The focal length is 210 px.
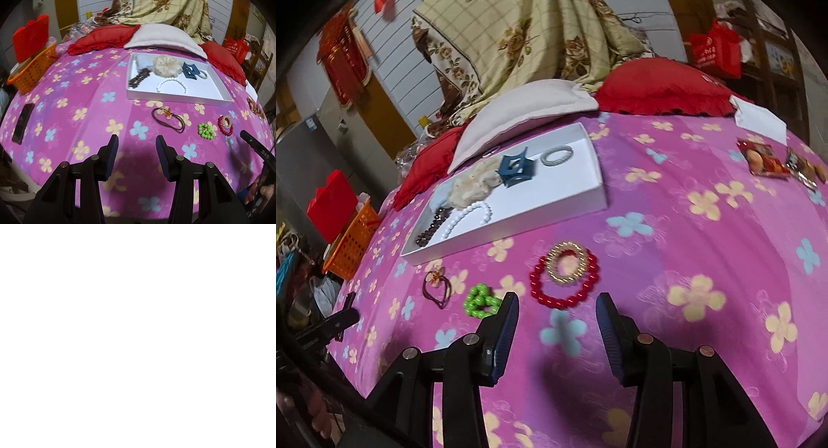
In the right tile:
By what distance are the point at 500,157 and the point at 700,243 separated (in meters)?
0.361

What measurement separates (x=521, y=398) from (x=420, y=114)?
1541 mm

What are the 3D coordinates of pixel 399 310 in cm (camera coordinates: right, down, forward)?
(-24.5, 10.3, 26.2)

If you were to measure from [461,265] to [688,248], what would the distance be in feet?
0.862

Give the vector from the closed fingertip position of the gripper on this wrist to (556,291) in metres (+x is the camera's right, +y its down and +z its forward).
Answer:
(0.001, 0.004, 0.055)

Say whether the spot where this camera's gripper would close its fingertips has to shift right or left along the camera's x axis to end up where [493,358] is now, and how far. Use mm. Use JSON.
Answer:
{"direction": "left", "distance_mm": 24}

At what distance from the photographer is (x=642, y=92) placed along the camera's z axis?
1.107 ft

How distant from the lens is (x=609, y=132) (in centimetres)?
32.4

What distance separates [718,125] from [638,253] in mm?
312

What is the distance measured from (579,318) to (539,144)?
32.1 cm

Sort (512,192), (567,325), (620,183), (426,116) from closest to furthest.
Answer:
(567,325) < (620,183) < (512,192) < (426,116)

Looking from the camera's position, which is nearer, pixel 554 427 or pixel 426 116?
pixel 554 427

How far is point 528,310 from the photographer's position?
18.4 centimetres

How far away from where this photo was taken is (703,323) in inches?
4.62

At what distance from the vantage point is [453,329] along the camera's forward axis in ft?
0.655

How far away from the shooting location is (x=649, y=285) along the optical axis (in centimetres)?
15.4

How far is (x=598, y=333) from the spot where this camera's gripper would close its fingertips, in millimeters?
48

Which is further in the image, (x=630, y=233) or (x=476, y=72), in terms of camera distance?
(x=476, y=72)

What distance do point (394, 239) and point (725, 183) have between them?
69.4 centimetres

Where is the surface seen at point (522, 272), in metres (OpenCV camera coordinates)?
(-0.032, 0.028, 0.215)

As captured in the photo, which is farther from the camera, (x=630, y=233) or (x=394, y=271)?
(x=394, y=271)

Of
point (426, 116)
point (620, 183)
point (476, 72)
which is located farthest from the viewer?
point (426, 116)

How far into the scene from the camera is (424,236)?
13.45 inches

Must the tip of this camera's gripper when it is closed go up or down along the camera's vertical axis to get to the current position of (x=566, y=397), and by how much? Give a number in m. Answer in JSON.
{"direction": "down", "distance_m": 0.073}

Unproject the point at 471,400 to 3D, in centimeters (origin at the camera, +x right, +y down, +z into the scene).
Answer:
(-2.4, 4.6, 4.7)

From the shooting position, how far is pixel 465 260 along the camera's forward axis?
265mm

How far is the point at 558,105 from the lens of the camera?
1.333ft
